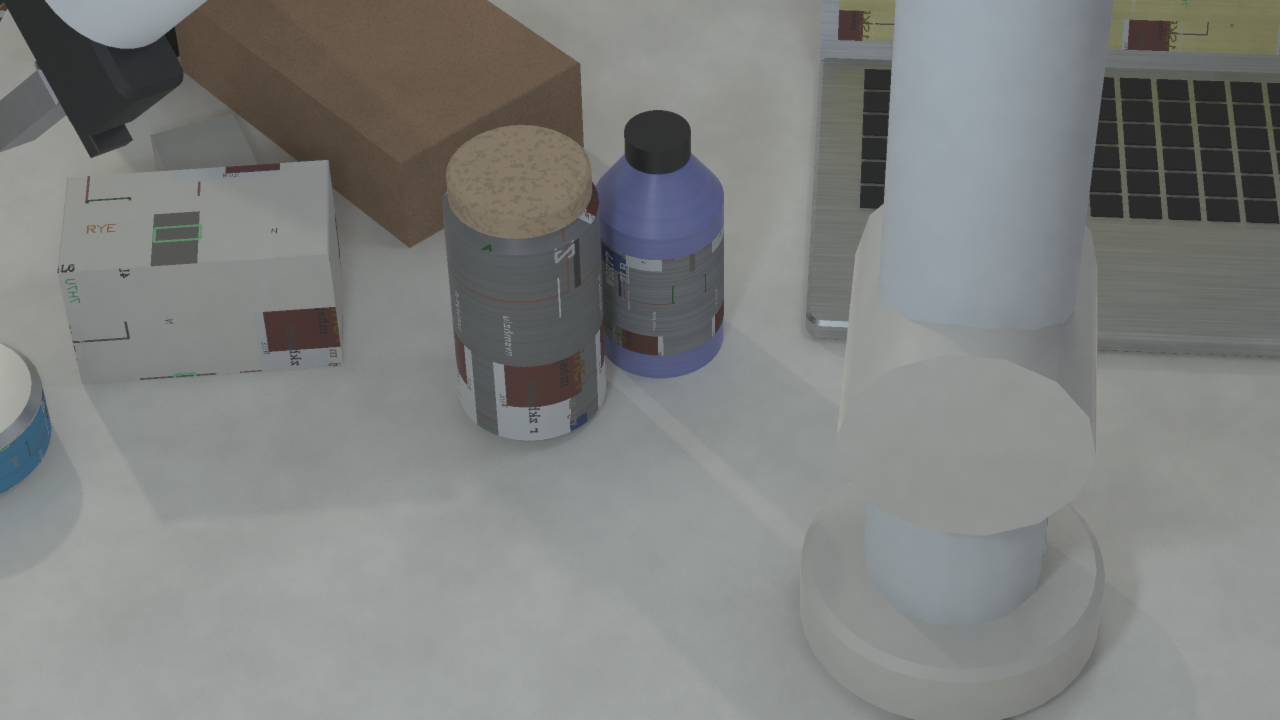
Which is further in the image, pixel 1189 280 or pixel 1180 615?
pixel 1189 280

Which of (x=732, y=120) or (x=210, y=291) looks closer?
(x=210, y=291)

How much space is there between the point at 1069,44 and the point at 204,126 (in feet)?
1.94

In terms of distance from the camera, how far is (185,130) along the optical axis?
55.27 inches

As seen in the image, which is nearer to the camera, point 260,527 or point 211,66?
point 260,527

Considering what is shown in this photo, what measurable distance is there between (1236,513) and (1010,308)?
0.27 metres

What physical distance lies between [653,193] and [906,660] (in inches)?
9.78

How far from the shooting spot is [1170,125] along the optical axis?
1.42 meters

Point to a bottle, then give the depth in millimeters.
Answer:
(661,252), 1251 millimeters

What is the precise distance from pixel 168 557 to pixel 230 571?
30 millimetres

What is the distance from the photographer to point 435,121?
1360mm

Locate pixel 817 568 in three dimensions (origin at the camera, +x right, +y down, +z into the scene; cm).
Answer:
(7.5, 8.8, 117.1)

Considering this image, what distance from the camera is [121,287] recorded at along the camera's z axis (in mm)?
1270

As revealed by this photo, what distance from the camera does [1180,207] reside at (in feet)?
4.49

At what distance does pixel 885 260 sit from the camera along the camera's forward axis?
1.04 metres

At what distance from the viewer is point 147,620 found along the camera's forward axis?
120.4 centimetres

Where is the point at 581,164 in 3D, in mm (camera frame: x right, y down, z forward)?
(-25, -85, 1203)

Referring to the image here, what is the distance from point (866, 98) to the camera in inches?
56.51
